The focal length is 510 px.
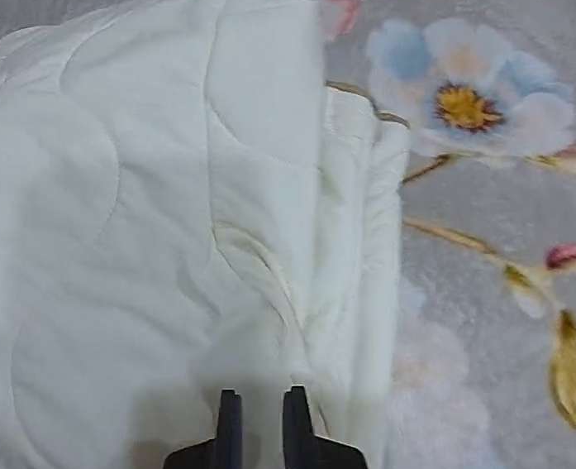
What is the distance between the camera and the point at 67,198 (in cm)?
17.4

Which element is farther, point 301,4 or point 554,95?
point 554,95

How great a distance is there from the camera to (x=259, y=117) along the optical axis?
0.199 m

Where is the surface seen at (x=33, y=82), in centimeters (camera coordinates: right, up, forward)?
(-11.7, 7.4, 21.2)

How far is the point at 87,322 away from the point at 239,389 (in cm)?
5.4

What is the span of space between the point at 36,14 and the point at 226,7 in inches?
15.15

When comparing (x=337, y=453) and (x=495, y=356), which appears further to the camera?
(x=495, y=356)

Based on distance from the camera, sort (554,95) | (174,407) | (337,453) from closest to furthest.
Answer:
(337,453), (174,407), (554,95)

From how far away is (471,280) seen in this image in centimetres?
28.4

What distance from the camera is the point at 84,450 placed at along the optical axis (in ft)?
0.432

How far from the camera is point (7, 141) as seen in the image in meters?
0.190

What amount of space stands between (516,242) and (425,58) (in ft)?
0.586

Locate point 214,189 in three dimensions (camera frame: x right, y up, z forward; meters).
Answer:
(-0.026, 0.016, 0.180)

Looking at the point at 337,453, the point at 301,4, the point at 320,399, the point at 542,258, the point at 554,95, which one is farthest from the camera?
the point at 554,95

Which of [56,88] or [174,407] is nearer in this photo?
[174,407]

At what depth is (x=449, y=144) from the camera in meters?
0.354

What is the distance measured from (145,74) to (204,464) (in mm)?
165

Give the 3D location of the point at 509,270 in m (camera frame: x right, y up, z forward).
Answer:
(0.133, -0.019, 0.287)

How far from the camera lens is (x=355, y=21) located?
1.354ft

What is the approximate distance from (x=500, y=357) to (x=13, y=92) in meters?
0.279

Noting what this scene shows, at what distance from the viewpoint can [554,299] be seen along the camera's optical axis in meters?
0.272

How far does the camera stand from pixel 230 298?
154mm

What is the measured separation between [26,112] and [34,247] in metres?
0.072
